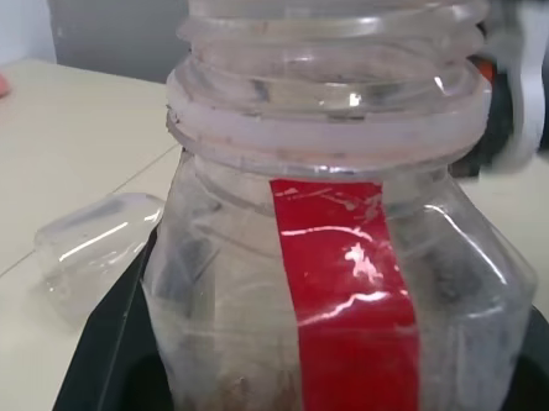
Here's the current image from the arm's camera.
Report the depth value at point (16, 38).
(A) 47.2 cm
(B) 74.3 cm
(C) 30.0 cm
(B)

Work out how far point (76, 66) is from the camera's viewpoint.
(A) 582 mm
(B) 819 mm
(B)

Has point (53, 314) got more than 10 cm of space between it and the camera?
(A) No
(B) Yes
(B)

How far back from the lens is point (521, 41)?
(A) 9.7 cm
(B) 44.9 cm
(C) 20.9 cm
(C)

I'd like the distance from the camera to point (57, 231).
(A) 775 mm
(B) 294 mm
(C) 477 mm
(B)

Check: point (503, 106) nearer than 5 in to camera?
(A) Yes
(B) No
(B)

